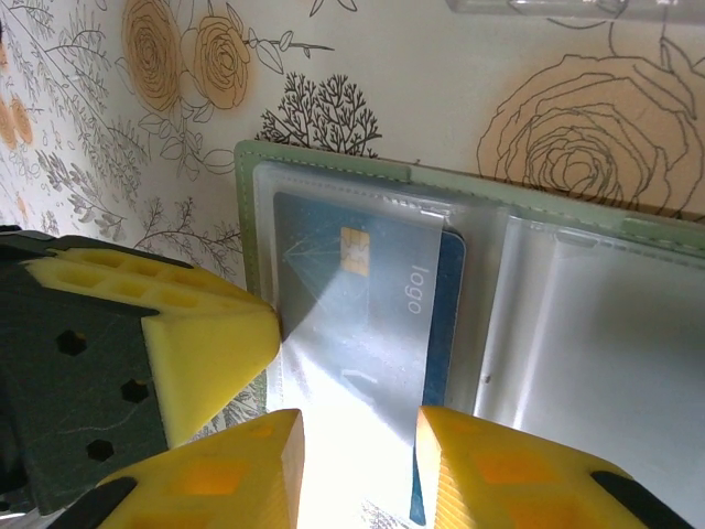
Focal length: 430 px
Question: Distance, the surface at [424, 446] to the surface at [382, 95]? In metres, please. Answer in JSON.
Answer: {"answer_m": 0.076}

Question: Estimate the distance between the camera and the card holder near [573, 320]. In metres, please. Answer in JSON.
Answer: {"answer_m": 0.079}

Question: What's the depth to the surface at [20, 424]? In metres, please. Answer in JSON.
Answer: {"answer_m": 0.095}

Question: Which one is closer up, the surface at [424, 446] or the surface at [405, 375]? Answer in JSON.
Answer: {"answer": "surface at [424, 446]"}

